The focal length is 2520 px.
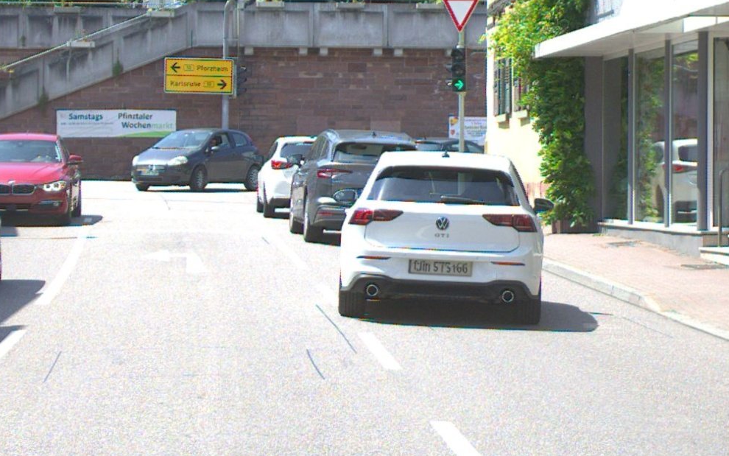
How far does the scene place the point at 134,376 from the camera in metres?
16.1

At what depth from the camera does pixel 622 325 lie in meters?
21.7

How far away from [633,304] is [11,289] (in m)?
6.16

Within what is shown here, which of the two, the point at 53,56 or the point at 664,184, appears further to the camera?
the point at 53,56

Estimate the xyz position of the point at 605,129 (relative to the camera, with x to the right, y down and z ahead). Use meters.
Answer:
(3.55, -1.45, 37.07)

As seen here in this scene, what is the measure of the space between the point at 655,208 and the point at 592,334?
47.0 feet

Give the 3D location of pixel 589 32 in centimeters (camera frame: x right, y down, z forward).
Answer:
(329, -284, 3682)

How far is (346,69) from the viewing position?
74723mm

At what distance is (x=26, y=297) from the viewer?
24.0m

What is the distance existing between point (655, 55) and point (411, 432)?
22.0m

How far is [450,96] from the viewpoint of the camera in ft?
246

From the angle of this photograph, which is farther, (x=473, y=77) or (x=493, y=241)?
(x=473, y=77)

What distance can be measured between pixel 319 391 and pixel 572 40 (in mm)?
21345

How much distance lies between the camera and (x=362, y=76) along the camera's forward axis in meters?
74.8

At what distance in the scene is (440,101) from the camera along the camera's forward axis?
7501 centimetres

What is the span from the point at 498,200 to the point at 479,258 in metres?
0.50

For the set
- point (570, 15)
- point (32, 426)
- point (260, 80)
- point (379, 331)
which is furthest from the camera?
point (260, 80)

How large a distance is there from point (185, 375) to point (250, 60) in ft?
190

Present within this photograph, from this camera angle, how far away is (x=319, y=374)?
16319mm

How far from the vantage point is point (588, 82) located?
3707cm

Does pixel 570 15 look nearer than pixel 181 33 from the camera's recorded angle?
Yes

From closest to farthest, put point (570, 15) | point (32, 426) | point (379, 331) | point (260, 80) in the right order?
point (32, 426) → point (379, 331) → point (570, 15) → point (260, 80)

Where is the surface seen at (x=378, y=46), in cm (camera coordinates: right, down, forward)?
(42, -536, 7478)
